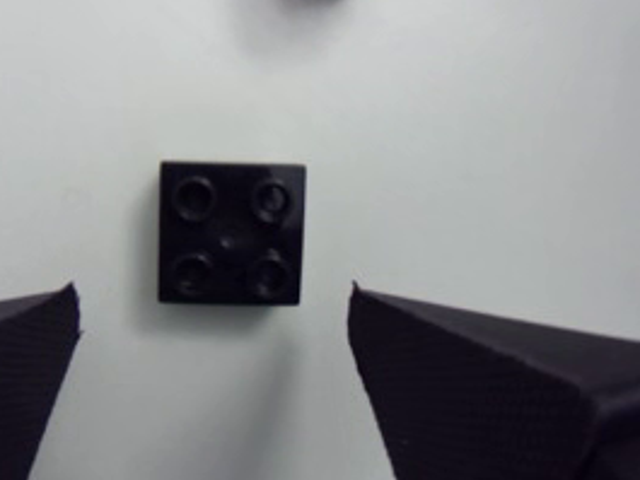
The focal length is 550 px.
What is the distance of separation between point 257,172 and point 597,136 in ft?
0.352

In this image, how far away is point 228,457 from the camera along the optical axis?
0.145m

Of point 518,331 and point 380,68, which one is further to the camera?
point 380,68

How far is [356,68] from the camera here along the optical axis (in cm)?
13.4

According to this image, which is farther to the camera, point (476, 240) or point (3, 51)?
point (476, 240)

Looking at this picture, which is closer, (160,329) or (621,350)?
(621,350)

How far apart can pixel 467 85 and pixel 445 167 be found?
0.023 meters

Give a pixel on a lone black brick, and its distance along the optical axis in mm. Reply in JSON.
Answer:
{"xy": [233, 232], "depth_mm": 116}

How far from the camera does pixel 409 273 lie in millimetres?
146

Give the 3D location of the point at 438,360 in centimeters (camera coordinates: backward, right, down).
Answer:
(-8.0, 1.8, 1.8)

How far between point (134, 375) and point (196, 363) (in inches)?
0.68

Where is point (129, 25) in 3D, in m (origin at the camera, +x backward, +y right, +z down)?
(-0.122, -0.046, -0.053)

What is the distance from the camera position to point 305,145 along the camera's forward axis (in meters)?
0.135

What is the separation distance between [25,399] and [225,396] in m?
0.068

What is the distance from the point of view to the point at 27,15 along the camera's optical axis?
0.116 meters

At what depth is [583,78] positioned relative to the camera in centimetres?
14.8

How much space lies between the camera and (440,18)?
5.37 inches

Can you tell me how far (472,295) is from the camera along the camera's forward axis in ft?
0.494
